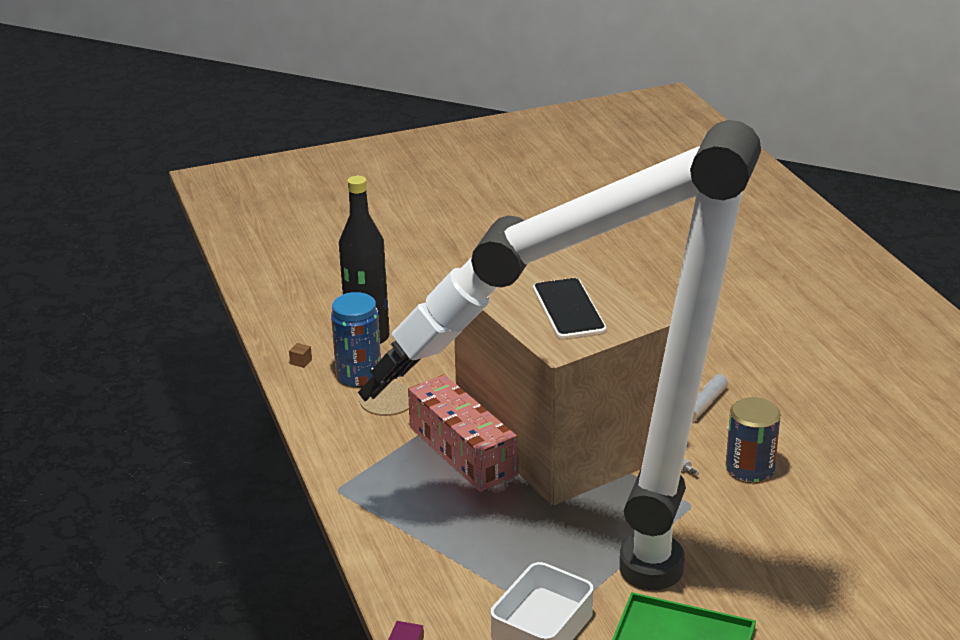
- Determine whether the surface at (14, 52) or the can located at (752, 439) is closer to the camera.
- The can located at (752, 439) is closer.
- Depth to the phone located at (569, 308), please.
- Roughly 2.22 meters from the viewpoint.
- Please tell me the depth of the box located at (463, 432) as seen from the camera.
- It's roughly 2.26 meters from the lens.
- Judging from the image, how far is the can located at (752, 439) from the bottle located at (364, 254)?
- That's roughly 0.71 meters.
- I want to know how far the bottle located at (364, 254) is from the camera.
- 2.51 meters, roughly.
- how far away is the surface at (498, 379) from the camera in this shot
- 2.26 meters or so.
